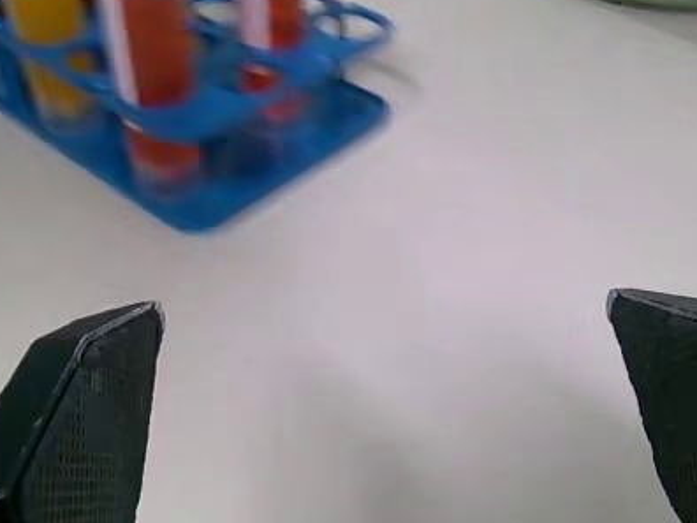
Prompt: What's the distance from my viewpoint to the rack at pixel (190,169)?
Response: approximately 27.3cm

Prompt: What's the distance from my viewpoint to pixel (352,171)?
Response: approximately 29.6cm

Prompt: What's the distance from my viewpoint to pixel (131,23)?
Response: approximately 23.5cm

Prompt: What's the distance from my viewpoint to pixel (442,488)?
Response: approximately 18.3cm

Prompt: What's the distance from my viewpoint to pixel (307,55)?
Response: approximately 29.3cm

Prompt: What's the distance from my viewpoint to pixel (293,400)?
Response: approximately 20.4cm

